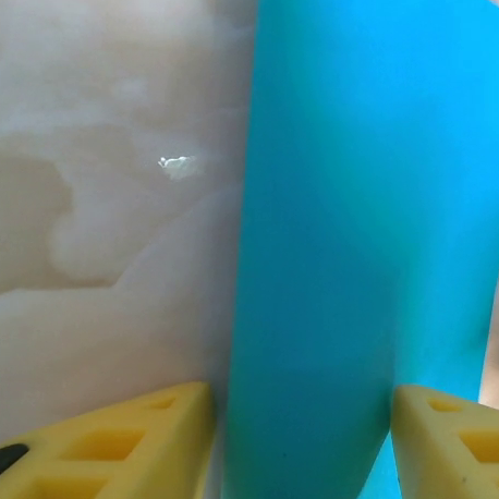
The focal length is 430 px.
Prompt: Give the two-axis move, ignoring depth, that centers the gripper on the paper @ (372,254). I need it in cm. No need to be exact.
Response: right by 2 centimeters, up by 3 centimeters

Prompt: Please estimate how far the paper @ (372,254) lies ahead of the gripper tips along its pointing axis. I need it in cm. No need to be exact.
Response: 2 centimeters

